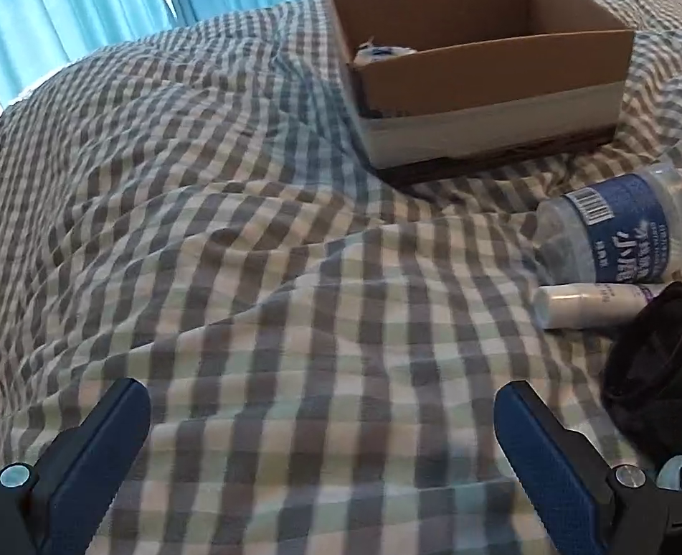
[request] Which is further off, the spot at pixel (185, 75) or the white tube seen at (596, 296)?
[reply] the spot at pixel (185, 75)
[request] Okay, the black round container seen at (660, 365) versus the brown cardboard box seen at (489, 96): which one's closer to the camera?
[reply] the black round container
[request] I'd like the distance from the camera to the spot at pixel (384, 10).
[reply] 14.5 inches
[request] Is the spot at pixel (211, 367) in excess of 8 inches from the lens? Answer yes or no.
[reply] no
